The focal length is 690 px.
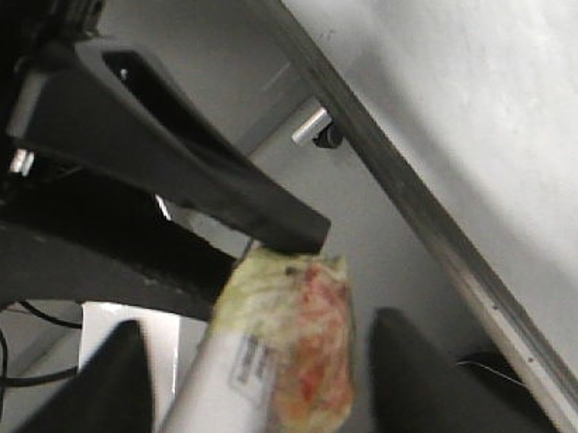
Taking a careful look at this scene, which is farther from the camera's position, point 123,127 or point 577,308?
point 577,308

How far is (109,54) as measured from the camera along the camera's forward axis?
154mm

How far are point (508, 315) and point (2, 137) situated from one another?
163 millimetres

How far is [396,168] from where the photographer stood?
0.883 feet

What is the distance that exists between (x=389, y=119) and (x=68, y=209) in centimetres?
13.9

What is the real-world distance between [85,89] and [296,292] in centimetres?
6.0

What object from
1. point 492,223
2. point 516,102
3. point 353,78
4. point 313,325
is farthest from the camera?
point 353,78

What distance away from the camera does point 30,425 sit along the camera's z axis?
0.266 feet

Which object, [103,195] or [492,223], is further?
[492,223]

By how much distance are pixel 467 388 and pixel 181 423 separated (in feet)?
0.124

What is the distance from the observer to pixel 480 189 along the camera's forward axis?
22.6cm

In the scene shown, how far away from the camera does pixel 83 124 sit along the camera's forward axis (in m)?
0.141

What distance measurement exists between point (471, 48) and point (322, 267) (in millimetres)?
97

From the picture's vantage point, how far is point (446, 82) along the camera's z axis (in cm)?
22.4

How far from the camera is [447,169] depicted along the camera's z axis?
0.240 m

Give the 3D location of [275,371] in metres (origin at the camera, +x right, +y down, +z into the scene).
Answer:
(-0.002, 0.027, 0.121)

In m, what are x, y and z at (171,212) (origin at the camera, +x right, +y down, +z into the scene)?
(-0.032, -0.001, 0.186)

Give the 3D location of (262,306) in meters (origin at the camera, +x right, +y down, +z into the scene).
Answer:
(-0.005, 0.017, 0.130)

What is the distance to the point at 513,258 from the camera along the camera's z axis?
22.1 cm

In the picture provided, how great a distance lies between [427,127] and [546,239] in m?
0.060

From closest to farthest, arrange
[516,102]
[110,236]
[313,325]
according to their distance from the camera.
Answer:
[313,325]
[110,236]
[516,102]

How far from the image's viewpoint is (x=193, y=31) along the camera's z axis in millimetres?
1305

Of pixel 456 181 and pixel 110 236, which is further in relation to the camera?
pixel 456 181
